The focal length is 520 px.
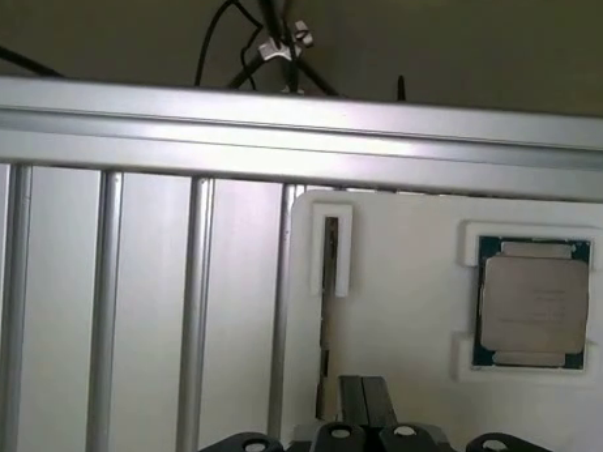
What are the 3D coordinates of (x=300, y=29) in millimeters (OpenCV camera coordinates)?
(-1, -261, 671)

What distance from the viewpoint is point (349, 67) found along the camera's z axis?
104.2 cm

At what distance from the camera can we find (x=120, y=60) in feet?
3.433

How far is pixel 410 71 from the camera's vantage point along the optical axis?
1.040 m

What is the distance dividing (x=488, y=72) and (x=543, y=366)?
0.960m

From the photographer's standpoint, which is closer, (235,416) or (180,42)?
(235,416)

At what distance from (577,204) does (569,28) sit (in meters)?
1.026

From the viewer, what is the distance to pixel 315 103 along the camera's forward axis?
0.219 m

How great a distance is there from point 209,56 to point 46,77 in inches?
34.08

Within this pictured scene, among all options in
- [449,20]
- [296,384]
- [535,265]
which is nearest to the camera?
[535,265]

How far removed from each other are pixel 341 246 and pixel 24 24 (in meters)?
1.117

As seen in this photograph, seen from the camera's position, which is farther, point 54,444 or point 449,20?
point 449,20

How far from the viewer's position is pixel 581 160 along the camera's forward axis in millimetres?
218

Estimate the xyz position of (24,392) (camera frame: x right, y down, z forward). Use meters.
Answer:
(-0.119, 0.071, 0.228)

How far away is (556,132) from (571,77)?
0.976m

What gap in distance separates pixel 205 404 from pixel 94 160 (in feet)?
0.377

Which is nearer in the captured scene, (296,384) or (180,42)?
(296,384)

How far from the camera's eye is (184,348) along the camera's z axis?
22.5 centimetres

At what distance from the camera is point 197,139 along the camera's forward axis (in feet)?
0.729

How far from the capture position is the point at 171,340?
22.5cm

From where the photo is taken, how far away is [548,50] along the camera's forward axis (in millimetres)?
1037

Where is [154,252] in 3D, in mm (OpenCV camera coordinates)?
(-63, 11, 224)

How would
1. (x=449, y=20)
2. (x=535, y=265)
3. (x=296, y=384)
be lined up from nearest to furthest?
1. (x=535, y=265)
2. (x=296, y=384)
3. (x=449, y=20)
